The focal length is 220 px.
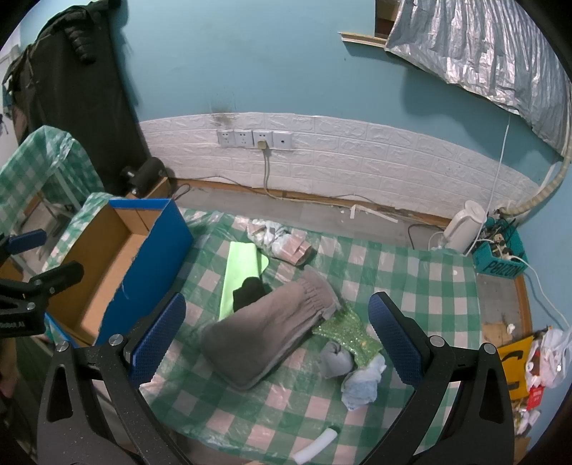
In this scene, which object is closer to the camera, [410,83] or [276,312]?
[276,312]

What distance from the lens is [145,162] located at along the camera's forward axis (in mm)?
1009

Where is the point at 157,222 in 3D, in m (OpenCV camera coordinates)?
(-0.197, -0.015, 0.328)

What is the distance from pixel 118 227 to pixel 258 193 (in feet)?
2.40

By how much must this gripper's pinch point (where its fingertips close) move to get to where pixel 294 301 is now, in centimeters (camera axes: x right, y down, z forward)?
(2.4, 5.8, 16.1)

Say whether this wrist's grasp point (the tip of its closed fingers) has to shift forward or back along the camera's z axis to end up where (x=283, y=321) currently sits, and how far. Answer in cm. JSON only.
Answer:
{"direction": "forward", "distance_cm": 15.6}

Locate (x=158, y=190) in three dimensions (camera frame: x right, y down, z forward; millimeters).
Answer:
(-630, -224, 1052)

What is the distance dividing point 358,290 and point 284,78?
70.9 centimetres

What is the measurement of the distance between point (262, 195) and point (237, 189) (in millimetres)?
142

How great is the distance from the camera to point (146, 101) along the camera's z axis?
81.3 cm

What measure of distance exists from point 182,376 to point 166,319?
0.28 m

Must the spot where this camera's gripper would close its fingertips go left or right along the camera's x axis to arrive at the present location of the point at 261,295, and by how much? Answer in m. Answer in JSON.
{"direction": "left", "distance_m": 0.025}

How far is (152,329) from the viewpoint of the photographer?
72mm

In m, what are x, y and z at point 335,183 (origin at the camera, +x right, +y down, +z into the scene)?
(0.258, -0.213, 0.931)

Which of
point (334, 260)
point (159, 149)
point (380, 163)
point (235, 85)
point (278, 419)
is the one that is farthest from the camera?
point (159, 149)

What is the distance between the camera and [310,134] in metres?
0.79

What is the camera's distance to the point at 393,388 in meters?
0.24

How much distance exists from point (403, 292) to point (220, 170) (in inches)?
38.35

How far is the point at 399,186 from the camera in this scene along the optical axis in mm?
833

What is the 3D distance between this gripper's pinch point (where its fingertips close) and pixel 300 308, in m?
0.18

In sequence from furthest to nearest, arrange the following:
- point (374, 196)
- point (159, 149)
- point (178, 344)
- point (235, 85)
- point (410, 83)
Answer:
point (159, 149), point (374, 196), point (235, 85), point (410, 83), point (178, 344)

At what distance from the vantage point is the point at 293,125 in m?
0.78

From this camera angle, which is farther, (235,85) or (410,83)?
(235,85)

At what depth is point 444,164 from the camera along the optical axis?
2.200 ft

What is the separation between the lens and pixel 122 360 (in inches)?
2.16

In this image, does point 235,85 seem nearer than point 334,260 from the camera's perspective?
No

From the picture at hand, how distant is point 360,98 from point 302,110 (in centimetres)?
22.0
